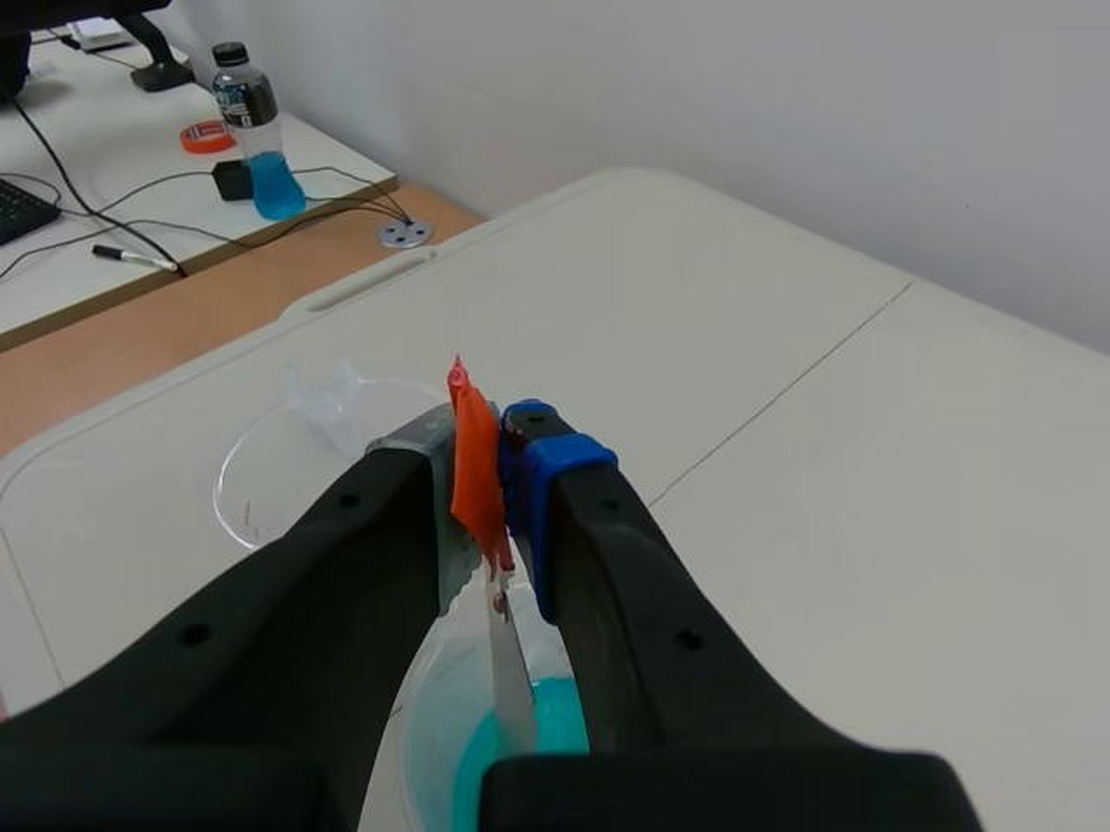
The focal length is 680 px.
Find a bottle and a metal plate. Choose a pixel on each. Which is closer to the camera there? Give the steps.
Bottle: pixel (245, 94), depth ≈ 83.0 cm
Metal plate: pixel (394, 234), depth ≈ 93.1 cm
Comparison: 83.0 < 93.1
Closer: bottle
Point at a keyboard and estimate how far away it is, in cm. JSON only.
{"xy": [32, 208], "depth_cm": 95.0}
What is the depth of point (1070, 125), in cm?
42.2
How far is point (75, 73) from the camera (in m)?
1.356
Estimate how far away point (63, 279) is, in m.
0.851
